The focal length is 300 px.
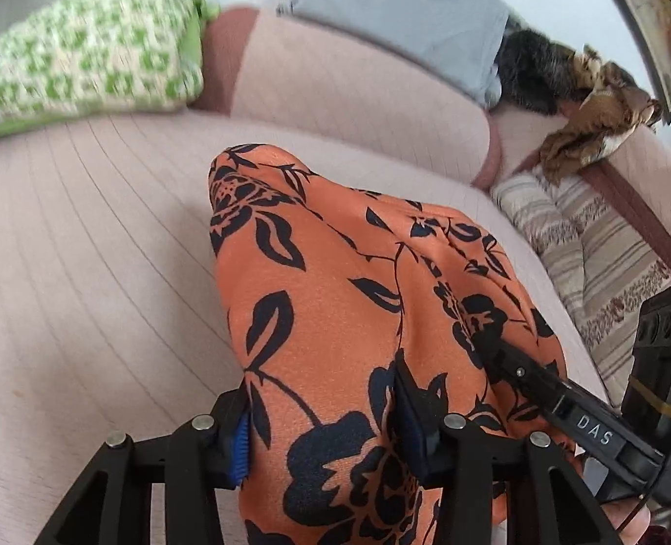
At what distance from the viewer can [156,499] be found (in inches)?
5.53

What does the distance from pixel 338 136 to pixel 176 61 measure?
34.5cm

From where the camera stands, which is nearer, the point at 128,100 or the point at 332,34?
the point at 128,100

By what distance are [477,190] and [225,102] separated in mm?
577

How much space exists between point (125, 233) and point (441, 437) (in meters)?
0.327

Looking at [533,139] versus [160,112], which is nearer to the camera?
[160,112]

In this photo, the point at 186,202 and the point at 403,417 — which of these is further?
the point at 186,202

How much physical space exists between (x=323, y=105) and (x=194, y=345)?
48.5cm

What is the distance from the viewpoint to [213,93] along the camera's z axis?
450 millimetres

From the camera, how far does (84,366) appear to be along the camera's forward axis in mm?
181

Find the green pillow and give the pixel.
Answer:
(72, 69)

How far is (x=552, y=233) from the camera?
612 millimetres

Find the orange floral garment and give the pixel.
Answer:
[351, 294]

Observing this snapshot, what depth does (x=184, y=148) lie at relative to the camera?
357mm

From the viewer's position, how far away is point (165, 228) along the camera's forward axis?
0.285m

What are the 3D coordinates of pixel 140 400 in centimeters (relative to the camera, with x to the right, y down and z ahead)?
(-15.9, 10.3, 19.2)

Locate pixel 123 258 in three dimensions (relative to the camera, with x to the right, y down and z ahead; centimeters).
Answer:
(-21.2, -1.7, 24.8)

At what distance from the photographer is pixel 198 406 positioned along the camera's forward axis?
0.699 feet

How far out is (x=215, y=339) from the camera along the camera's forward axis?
250 millimetres
